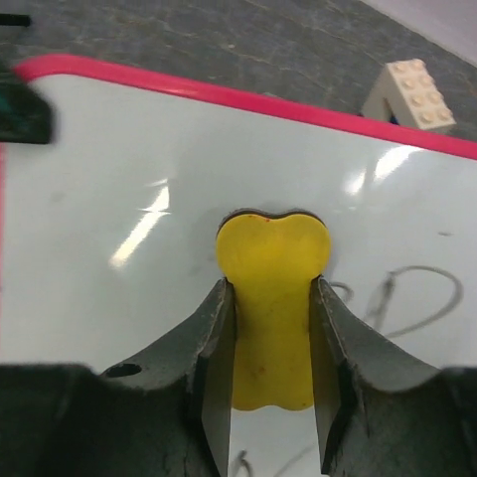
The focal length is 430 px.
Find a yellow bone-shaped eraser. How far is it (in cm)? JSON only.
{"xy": [273, 247], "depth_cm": 13.7}
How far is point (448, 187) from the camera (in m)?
0.15
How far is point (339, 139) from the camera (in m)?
0.14
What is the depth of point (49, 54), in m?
0.37
